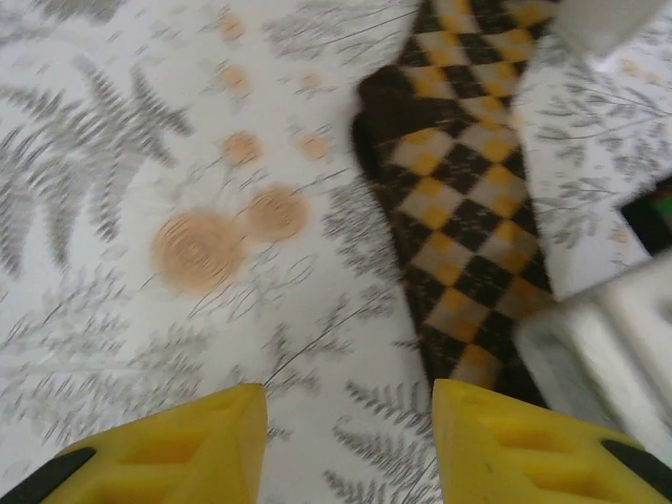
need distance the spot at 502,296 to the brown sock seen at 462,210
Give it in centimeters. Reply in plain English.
Straight-line distance, the spot at 502,296 to the brown sock seen at 462,210: 4.8 centimeters.
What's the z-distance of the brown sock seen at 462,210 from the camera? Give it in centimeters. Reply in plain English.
From where the picture was taken, the brown sock seen at 462,210 is about 21.1 centimeters away.
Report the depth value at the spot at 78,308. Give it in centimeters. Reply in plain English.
Relative to the camera, the spot at 78,308 sits at a depth of 17.3 centimeters.
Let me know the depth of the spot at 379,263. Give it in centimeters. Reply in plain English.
From the lens, the spot at 379,263 is about 20.5 centimeters away.
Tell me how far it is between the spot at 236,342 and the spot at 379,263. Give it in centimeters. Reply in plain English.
The estimated distance from the spot at 379,263 to the spot at 236,342 is 7.8 centimeters.
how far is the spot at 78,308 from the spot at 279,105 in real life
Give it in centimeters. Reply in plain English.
The distance from the spot at 279,105 to the spot at 78,308 is 13.9 centimeters.
